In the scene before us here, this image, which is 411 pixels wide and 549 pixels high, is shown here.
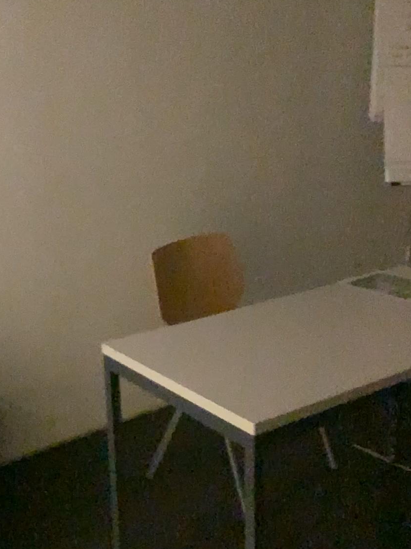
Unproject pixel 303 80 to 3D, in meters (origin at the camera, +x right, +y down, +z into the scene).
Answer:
(0.43, -0.86, 3.53)

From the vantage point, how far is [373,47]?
11.5 feet

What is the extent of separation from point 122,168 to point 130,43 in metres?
0.46

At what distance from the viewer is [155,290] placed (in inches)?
111

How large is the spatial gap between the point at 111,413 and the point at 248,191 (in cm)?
146

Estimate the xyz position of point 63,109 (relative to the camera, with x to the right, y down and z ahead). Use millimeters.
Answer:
(-498, -577, 2762)

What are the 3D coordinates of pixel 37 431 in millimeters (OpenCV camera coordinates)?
(-636, 595, 2967)

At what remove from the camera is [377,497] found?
2.65 m

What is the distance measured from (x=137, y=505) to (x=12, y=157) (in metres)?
1.24

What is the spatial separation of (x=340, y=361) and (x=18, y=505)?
129 cm

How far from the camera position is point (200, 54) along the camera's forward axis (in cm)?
313

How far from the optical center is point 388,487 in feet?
8.90

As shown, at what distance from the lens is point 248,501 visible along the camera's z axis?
1.93m

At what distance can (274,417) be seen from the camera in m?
1.62

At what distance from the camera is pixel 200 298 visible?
111 inches

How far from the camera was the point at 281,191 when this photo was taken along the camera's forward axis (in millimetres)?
3575
